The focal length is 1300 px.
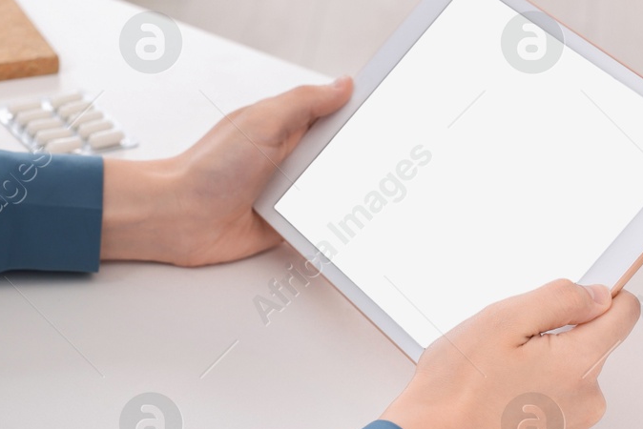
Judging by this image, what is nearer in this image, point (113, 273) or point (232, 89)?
point (113, 273)

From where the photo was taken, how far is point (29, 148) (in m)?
1.08

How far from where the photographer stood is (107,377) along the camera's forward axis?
2.83 ft

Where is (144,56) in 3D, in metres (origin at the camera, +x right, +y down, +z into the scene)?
(-0.16, -0.14, 1.19)

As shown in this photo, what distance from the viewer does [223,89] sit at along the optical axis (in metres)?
1.16

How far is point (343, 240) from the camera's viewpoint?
935mm

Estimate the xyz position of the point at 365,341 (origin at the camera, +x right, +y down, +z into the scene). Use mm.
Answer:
(32, 91, 923)

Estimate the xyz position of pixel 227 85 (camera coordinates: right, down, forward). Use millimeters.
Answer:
(-84, -115, 1162)

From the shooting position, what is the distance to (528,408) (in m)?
0.79

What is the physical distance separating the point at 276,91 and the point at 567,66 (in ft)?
1.09

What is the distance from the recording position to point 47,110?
1113 mm

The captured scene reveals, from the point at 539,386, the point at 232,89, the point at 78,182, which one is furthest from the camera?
the point at 232,89

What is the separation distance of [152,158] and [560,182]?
1.20 feet

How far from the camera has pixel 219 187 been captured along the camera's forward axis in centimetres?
97

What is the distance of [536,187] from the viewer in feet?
2.86

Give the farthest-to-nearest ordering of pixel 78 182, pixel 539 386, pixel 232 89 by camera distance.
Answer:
1. pixel 232 89
2. pixel 78 182
3. pixel 539 386

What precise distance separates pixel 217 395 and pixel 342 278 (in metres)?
0.13

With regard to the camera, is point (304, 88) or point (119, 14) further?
point (119, 14)

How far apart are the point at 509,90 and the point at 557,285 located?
0.52 ft

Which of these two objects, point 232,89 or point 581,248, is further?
point 232,89

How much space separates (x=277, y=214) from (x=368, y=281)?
11cm

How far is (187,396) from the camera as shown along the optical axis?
0.85 metres

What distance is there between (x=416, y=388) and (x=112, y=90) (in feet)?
1.58
